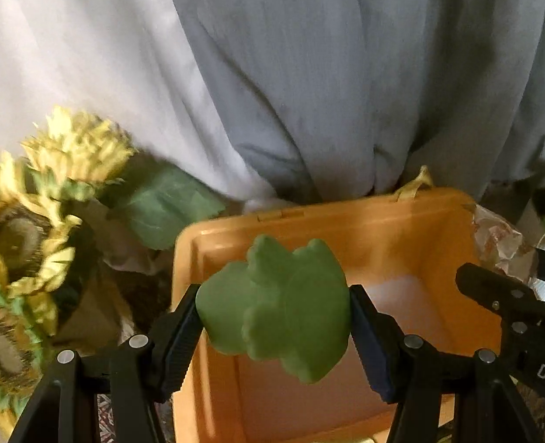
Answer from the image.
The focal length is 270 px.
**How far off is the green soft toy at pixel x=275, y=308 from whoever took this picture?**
3.2 in.

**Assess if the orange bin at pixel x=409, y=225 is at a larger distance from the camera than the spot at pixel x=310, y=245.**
Yes.

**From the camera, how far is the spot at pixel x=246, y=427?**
8.3 in.

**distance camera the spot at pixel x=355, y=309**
3.7 in.

